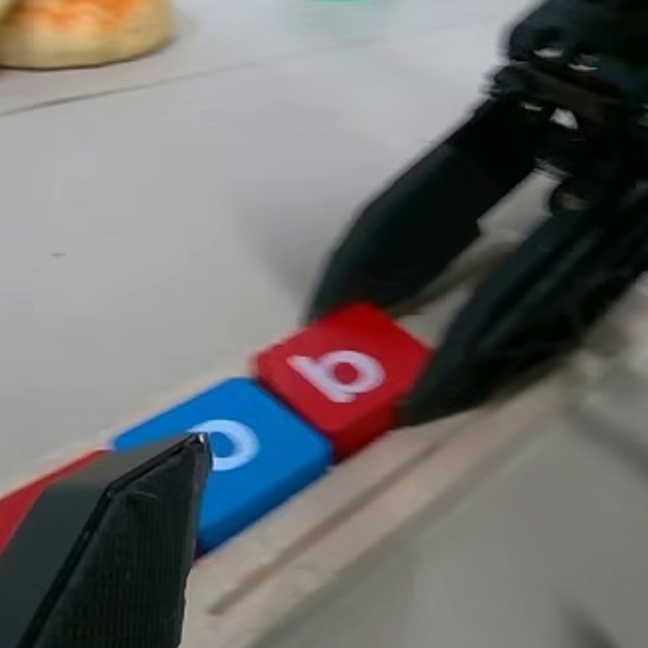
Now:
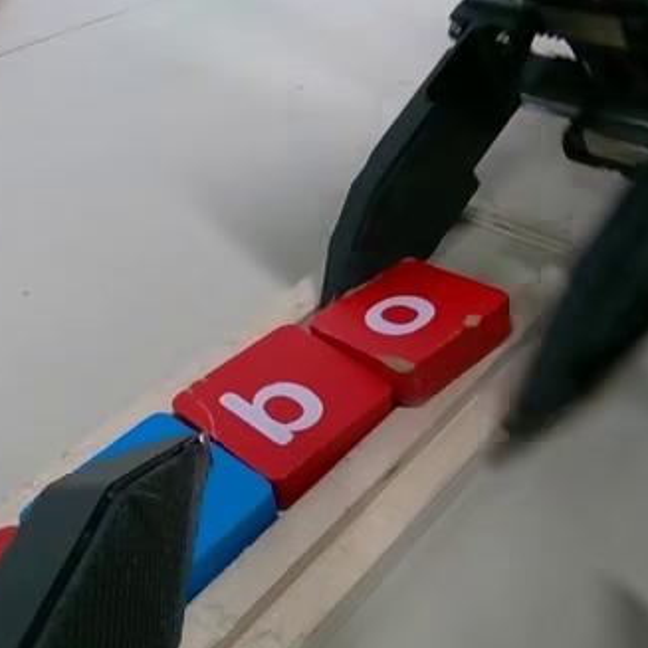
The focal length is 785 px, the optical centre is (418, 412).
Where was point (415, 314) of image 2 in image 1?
moved
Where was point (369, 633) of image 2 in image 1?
[378, 607]
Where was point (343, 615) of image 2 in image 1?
[358, 587]
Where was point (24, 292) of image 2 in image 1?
[146, 276]
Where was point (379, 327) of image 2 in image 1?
moved
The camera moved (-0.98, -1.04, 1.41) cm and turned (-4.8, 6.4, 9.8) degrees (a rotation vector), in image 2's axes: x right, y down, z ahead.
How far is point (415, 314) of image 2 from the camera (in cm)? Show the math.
Match in image 1: it moved, so can't triangulate
Depth by eye: about 16.5 cm
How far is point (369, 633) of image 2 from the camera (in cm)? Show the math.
Match in image 1: (378, 607)
Lens distortion: small
With the camera's turn undone = (378, 607) rotated by (4.8, -6.4, -9.8) degrees = (319, 552)
Disparity in y = 552 - 633 = -81 px
Pixels from centre = 552 - 412 = 140 px
Depth = (focal length * move down - pixels from centre * move ahead) / disparity = (785 * (-1.04) - 140 * 1.41) / (-81) = (-816.4 - 197.4) / (-81) = -1013.8 / (-81) = 12.5 cm
